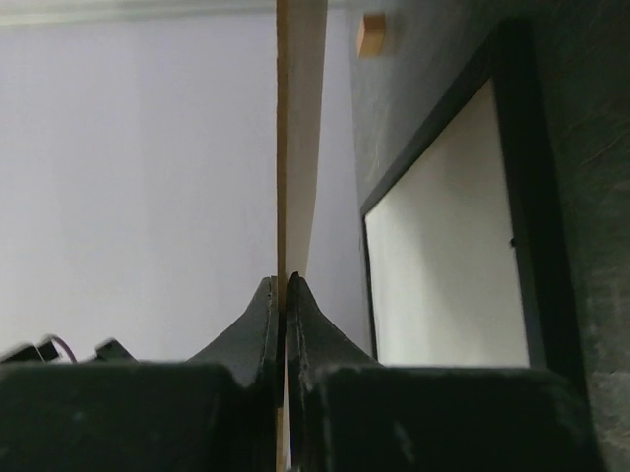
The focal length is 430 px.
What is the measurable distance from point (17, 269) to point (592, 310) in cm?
92.2

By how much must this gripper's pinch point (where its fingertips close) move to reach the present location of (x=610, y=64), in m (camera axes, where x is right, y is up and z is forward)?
(0.117, 0.079, 0.010)

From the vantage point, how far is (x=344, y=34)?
787 millimetres

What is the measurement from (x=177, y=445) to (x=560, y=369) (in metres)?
0.197

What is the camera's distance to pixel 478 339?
282mm

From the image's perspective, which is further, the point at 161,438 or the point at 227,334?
the point at 227,334

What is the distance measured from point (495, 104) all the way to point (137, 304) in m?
0.758

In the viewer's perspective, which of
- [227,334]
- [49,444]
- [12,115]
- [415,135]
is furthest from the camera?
[12,115]

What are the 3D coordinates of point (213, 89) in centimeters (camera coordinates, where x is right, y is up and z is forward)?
(-19.4, 27.7, 79.5)

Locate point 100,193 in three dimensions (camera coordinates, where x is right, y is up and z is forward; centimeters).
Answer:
(-41.2, 8.3, 79.2)

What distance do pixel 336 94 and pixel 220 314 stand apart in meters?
0.473

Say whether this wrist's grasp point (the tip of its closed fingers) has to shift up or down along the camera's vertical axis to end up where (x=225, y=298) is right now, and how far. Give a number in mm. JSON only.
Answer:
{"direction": "down", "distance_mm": 104}

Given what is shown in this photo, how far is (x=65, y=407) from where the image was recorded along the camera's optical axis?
0.100 ft

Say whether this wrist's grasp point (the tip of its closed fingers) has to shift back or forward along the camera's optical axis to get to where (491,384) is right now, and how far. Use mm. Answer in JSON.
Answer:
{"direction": "back", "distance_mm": 116}

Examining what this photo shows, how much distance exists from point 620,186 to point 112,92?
837 mm

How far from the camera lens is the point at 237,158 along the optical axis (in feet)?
2.642

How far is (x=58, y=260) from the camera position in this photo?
0.792 meters

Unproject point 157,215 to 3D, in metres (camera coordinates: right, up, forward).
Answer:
(-0.303, 0.039, 0.802)

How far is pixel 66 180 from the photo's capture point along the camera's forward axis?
0.786 meters

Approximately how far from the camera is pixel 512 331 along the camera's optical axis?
0.239m

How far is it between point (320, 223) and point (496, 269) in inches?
22.35

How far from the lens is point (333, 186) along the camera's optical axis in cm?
80.8

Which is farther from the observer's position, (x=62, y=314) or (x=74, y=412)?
(x=62, y=314)

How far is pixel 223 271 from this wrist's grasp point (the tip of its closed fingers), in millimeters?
689

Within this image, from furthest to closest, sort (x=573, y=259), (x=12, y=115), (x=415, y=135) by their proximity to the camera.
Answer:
(x=12, y=115) → (x=415, y=135) → (x=573, y=259)

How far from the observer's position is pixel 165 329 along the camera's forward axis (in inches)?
32.01

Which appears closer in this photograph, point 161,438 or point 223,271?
point 161,438
